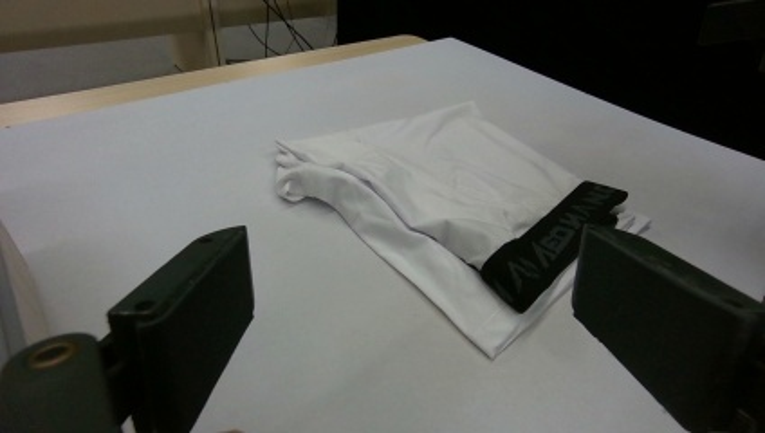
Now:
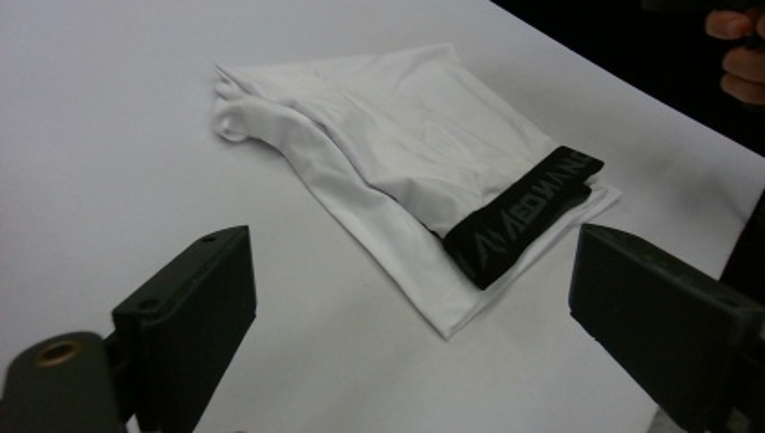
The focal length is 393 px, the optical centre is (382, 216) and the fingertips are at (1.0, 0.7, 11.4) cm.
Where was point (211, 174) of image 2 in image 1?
[277, 229]
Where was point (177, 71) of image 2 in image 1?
[245, 148]
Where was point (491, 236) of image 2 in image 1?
[523, 264]
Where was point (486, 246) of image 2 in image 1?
[519, 272]
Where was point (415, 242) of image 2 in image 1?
[456, 275]
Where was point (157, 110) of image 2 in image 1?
[231, 181]
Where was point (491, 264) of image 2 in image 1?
[526, 288]
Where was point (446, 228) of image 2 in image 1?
[482, 260]
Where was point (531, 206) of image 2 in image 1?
[560, 237]
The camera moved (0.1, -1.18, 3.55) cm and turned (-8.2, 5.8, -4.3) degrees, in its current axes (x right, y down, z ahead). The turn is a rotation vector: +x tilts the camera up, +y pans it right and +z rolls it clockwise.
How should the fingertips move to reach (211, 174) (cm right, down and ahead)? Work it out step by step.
Same point in image 1: (277, 229)
Lens distortion: small
Corrected for the turn = (277, 229) rotated by (8.2, -5.8, 4.3) degrees = (234, 162)
Disparity in x = 234 - 211 = 23 px
Pixels from centre = 234 - 382 = -148 px
Depth = (focal length × move right - pixels from centre × move ahead) / disparity = (393 × 0.1 - (-148) × 3.55) / 23 = (39.3 - (-525.4)) / 23 = 564.7 / 23 = 24.6 cm
Right of the camera = (x - centre x) × depth / focal length = (211 - 382) × 24.6 / 393 = -10.7 cm
Down from the camera = (y - centre y) × depth / focal length = (174 - 216) × 24.6 / 393 = -2.6 cm
Offset = (right, down, depth) - fingertips = (-10.7, -2.6, 24.6) - (1.0, 0.7, 11.4) = (-11.7, -3.3, 13.2) cm
Is that point where the fingertips would close? no
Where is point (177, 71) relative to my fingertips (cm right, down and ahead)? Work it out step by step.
Same point in image 1: (245, 148)
Lens distortion: small
Corrected for the turn = (245, 148) rotated by (8.2, -5.8, 4.3) degrees = (200, 71)
Disparity in x = 200 - 177 = 23 px
Pixels from centre = 200 - 382 = -182 px
Depth = (focal length × move right - pixels from centre × move ahead) / disparity = (393 × 0.1 - (-182) × 3.55) / 23 = (39.3 - (-646.1)) / 23 = 685.4 / 23 = 29.8 cm
Right of the camera ≈ -15.7 cm
Down from the camera ≈ -11.2 cm
Offset = (right, down, depth) - fingertips = (-15.7, -11.2, 29.8) - (1.0, 0.7, 11.4) = (-16.7, -11.9, 18.4) cm
Is that point where the fingertips would close? no
